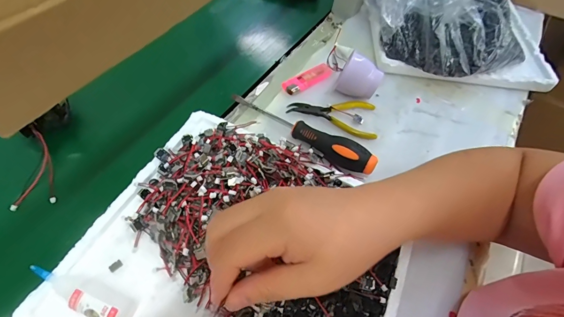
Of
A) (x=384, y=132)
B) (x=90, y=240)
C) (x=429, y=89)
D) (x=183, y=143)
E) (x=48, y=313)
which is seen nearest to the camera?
(x=48, y=313)

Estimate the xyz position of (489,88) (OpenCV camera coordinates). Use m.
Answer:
(0.317, -0.107, 0.492)

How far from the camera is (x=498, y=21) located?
1.597ft

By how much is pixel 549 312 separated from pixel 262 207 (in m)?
0.186

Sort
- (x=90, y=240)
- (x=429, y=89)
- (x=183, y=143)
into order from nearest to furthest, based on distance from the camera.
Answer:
(x=90, y=240)
(x=183, y=143)
(x=429, y=89)

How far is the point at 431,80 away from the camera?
48.0 cm

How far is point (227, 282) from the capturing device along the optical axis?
0.196 m

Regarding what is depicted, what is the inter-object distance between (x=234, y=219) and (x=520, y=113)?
483 mm

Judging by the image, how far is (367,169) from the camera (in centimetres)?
36.3

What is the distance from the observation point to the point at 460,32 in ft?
1.493

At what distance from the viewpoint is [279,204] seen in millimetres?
197

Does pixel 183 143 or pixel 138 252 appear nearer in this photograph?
pixel 138 252

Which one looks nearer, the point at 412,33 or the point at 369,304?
the point at 369,304

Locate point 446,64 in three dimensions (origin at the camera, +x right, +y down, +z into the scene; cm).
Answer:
(23.2, -13.3, 45.3)

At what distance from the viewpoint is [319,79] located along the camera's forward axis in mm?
451

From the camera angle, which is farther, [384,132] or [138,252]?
[384,132]

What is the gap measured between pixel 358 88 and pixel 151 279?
1.094 feet

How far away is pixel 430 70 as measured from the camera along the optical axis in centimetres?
45.5

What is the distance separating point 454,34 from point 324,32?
191mm

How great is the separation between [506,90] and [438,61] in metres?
0.137

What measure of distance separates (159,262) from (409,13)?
1.535ft

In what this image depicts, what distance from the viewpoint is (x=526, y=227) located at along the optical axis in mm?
289

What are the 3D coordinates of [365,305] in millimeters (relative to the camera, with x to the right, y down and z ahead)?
(73, 129, 281)
